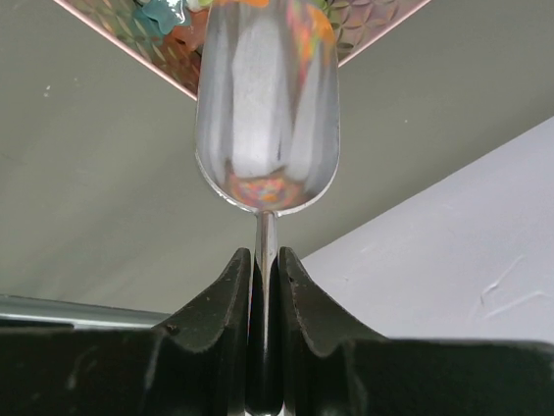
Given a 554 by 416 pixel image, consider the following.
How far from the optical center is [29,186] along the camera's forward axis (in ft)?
0.845

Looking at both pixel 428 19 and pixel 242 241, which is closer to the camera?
pixel 428 19

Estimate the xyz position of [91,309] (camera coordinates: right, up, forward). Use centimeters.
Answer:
(-21.5, -11.8, 44.4)

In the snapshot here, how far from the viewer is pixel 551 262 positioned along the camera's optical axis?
1.243 feet

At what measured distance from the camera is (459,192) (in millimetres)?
442

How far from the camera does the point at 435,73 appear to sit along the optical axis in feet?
0.901

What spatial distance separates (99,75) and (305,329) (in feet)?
0.623

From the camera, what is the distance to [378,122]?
304mm

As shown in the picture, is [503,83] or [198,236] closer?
[503,83]

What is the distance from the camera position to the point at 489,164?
415 millimetres

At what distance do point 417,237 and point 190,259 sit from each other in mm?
265

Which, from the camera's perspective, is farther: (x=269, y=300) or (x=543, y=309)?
(x=543, y=309)

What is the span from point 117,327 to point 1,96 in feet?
1.164

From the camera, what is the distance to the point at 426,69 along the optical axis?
0.269m

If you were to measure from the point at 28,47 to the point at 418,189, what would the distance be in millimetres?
372

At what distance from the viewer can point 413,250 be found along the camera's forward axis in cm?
45.8

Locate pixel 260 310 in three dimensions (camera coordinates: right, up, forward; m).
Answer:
(-0.005, -0.028, 0.106)
